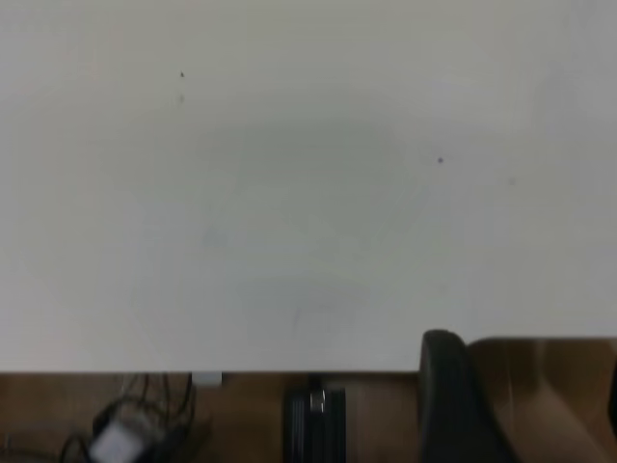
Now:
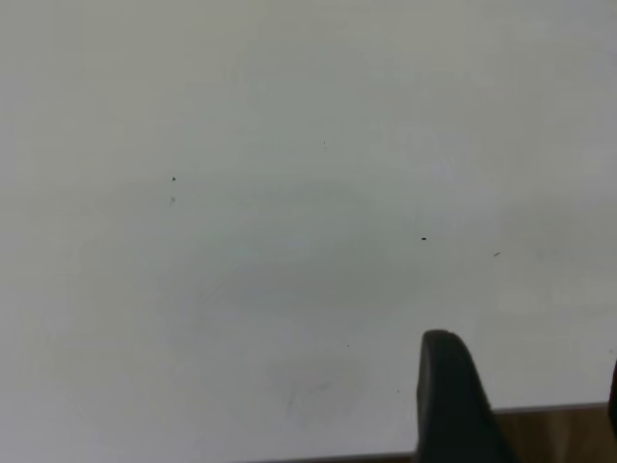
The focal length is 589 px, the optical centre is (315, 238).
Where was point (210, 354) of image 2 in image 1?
[219, 266]
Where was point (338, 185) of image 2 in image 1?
[356, 96]
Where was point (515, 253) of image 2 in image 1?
[531, 181]
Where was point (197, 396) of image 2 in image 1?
[206, 306]
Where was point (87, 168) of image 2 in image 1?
[90, 58]
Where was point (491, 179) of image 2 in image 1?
[518, 99]
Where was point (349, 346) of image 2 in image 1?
[355, 267]
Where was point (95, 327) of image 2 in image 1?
[106, 232]
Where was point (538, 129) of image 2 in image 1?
[575, 44]
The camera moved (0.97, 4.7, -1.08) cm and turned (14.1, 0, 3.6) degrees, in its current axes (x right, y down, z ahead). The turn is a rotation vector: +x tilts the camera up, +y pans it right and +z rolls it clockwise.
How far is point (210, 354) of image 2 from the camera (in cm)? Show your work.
Match in image 1: (219, 266)
Lens distortion: small
Corrected for the turn = (219, 266) rotated by (-14.1, 0, -3.6) degrees = (221, 422)
Disparity in y = 422 − 354 = 68 px
Pixels from centre = 422 − 238 = 184 px
Depth = (focal length × move down − pixels from centre × move ahead) ÷ disparity = (589 × 4.7 − 184 × (-1.08)) ÷ 68 = (2768.3 − (-198.72)) ÷ 68 = 2967.02 ÷ 68 = 43.6 cm
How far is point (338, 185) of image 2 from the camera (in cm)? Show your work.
Match in image 1: (356, 96)
Lens distortion: small
Corrected for the turn = (356, 96) rotated by (-14.1, 0, -3.6) degrees = (351, 241)
Disparity in y = 241 − 185 = 56 px
Pixels from centre = 241 − 238 = 3 px
Depth = (focal length × move down − pixels from centre × move ahead) ÷ disparity = (589 × 4.7 − 3 × (-1.08)) ÷ 56 = (2768.3 − (-3.24)) ÷ 56 = 2771.54 ÷ 56 = 49.5 cm
